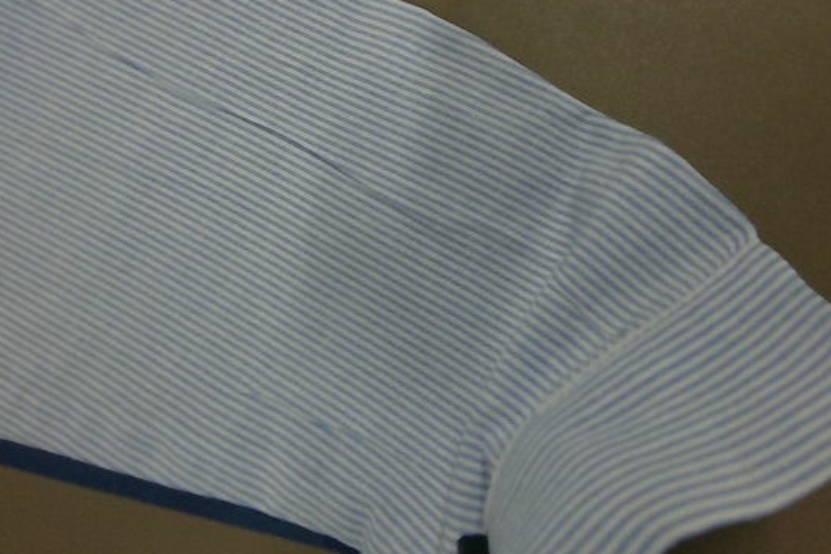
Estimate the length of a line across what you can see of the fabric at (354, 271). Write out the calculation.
Real span ≈ 14.8 cm
Edge pixels: (244, 504), (468, 34)
Span in pixels = √((468 − 244)² + (504 − 34)²) = 521 px
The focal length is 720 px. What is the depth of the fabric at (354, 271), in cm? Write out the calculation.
Depth = focal length × real span / span in pixels = 720 × 14.8 / 521 = 20.5 cm
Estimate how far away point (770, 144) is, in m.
0.197
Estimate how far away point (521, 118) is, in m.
0.206
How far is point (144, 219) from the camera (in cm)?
21.6
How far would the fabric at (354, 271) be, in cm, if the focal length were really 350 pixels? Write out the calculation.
Depth = focal length × real span / span in pixels = 350 × 14.8 / 521 = 9.9 cm
